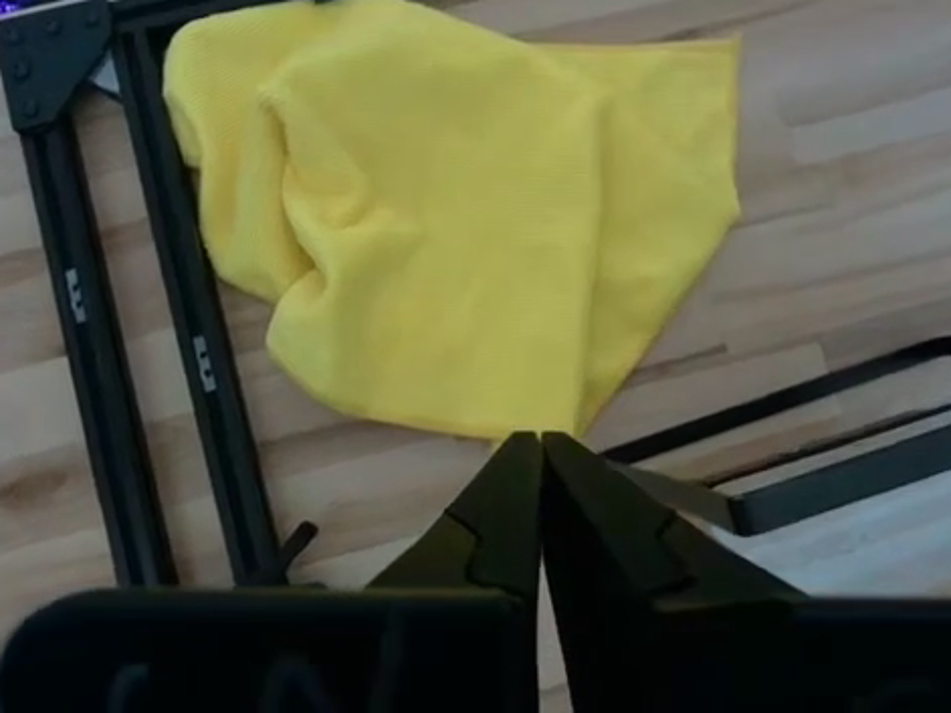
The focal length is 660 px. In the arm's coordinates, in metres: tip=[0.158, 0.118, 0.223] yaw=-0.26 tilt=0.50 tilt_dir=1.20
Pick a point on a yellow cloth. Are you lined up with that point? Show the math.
Yellow cloth: pixel (469, 194)
Where the gripper would land: (475, 461)
Gap right in the image ≈ -0.004 m
Gap up in the image ≈ 0.141 m
Image right, in the arm's axes = (cos(yaw), sin(yaw)) = (cos(-0.26), sin(-0.26)) = (0.966, -0.257)
Image up, in the arm's axes = (-sin(yaw), cos(yaw)) = (0.257, 0.966)
Move = gap right × image right + gap up × image up = -0.004 × (0.966, -0.257) + 0.141 × (0.257, 0.966) = (0.032, 0.137) m
Target = tip + move = (0.158, 0.118) + (0.032, 0.137) = (0.190, 0.255) m
Distance to move = √(0.032² + 0.137²) = 0.141 m
Lined up (within 0.02 m)? 0.141 ≥ 0.02, so no
